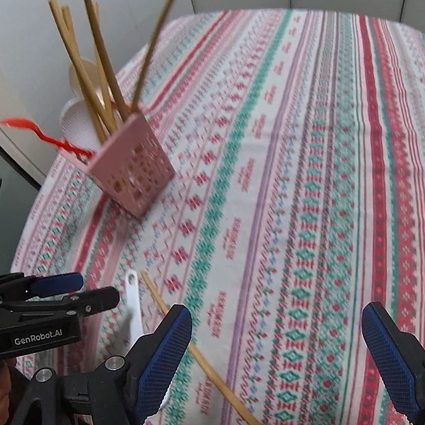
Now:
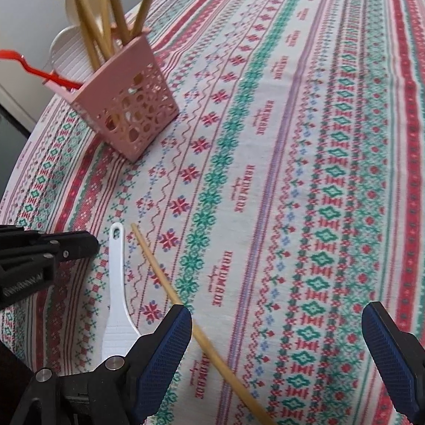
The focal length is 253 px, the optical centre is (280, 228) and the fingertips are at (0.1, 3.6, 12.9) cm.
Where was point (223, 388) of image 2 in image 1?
[224, 405]
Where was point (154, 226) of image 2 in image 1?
[160, 273]
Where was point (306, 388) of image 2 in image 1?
[294, 402]
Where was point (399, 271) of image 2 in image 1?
[368, 298]
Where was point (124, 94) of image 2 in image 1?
[128, 162]
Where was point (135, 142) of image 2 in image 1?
[139, 201]
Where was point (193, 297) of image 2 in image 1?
[196, 330]
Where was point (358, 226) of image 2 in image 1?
[330, 264]
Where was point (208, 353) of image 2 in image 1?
[210, 375]
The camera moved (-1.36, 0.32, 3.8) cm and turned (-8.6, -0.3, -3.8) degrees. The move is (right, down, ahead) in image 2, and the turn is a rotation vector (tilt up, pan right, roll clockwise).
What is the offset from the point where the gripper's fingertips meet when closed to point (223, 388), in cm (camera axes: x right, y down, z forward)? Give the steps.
In image 1: (224, 405)
Lens distortion: too large to triangulate
Depth: about 14.5 cm
Right of the camera: about -3.9 cm
Down from the camera: about 10.9 cm
From the fingertips = (right, down, depth) - fingertips = (-3.9, 10.9, 14.5) - (0.1, 3.6, 12.9) = (-4.0, 7.3, 1.6) cm
Between the fingers? no
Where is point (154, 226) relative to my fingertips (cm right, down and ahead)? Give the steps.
In image 1: (160, 273)
Lens distortion: too large to triangulate
Depth: about 17.5 cm
Right of the camera: about -9.6 cm
Down from the camera: about -0.1 cm
From the fingertips = (right, down, depth) - fingertips = (-9.6, -0.1, 17.5) - (0.1, 3.6, 12.9) = (-9.7, -3.7, 4.6) cm
Between the fingers? no
